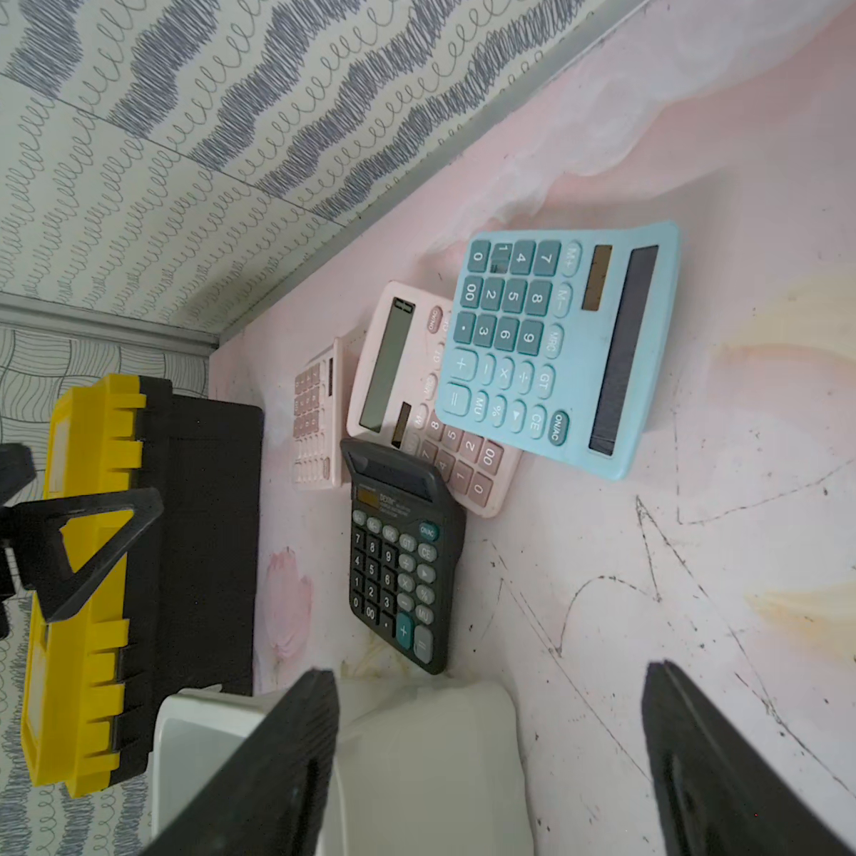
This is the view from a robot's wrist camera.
Question: If the gripper visits the black calculator at pixel (408, 515) and then comes home, is the outward part of the trip rightward as seen from the wrist camera?
Answer: no

Question: In a mirror-image copy of this photo, is the light blue calculator at pixel (565, 298) to the left or right of the black calculator at pixel (408, 515)?
Answer: left

